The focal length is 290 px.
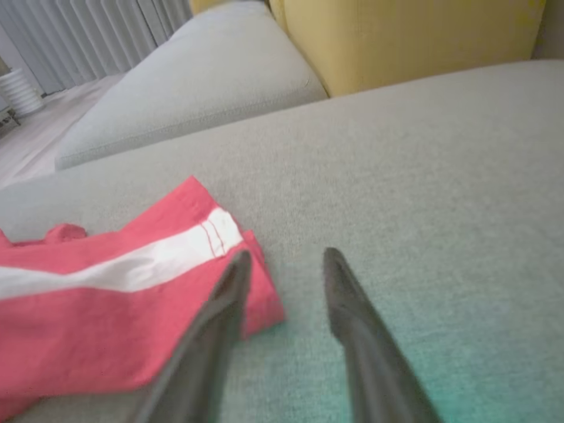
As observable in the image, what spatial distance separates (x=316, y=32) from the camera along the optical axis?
597 millimetres

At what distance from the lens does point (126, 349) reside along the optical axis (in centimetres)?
12.1

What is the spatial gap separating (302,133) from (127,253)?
17.7cm

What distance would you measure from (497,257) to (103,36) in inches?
160.28

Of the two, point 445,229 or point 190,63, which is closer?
point 445,229

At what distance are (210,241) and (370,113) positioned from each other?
20.1 centimetres

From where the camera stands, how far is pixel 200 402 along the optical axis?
0.062 m

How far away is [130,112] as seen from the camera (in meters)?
0.566

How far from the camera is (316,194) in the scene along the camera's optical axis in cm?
19.3

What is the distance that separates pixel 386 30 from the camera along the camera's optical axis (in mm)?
418

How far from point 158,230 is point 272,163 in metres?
0.101

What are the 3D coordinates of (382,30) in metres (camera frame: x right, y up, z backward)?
(0.141, 0.253, -0.419)

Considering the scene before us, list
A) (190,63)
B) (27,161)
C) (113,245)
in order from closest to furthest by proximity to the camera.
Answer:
(113,245)
(190,63)
(27,161)

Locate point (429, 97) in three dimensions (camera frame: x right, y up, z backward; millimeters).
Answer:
(141, 109, -284)

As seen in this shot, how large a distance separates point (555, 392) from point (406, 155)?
15.4cm

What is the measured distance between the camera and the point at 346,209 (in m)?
0.176

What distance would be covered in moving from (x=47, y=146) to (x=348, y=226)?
225.8 centimetres

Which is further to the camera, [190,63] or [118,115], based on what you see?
[190,63]

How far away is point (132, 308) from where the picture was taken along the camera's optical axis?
13.4 centimetres

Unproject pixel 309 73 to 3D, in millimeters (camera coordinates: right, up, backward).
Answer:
(55, 270, -589)

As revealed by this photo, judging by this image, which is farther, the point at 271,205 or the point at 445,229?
the point at 271,205

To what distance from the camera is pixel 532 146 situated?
0.190 metres

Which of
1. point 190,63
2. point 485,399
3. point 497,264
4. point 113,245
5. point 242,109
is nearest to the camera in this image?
point 485,399
